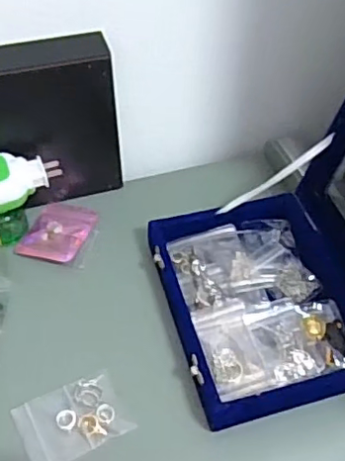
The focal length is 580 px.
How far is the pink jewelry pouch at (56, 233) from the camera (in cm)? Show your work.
Opposite edges: (15, 251), (97, 215)
Actual span ≈ 9.0 cm
Apparent span = √((97 - 15)² + (251 - 215)²) = 90 px
Depth = focal length × actual span / apparent span = 580 × 9.0 / 90 = 58.0 cm
